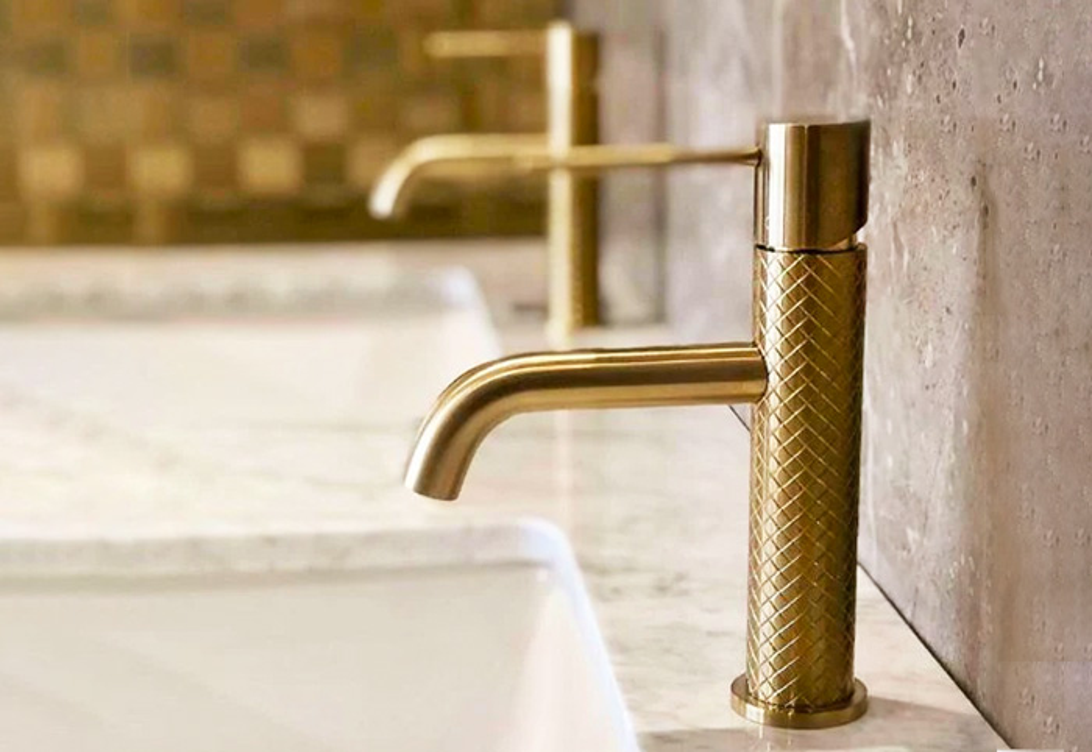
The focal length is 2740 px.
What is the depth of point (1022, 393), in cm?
88.2
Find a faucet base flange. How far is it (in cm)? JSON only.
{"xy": [796, 713], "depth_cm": 92.0}
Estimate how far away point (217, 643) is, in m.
1.140
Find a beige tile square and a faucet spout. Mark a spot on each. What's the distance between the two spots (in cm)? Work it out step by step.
Beige tile square: pixel (50, 172), depth ~ 227.1 cm
Faucet spout: pixel (571, 393), depth ~ 87.5 cm
Offset across the image ~ 45.3 cm
Depth offset = 227.1 - 87.5 = 139.6 cm
Total distance = sqrt(offset across the image**2 + depth offset**2) = sqrt(45.3**2 + 139.6**2) = 146.8 cm
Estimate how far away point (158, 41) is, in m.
2.260
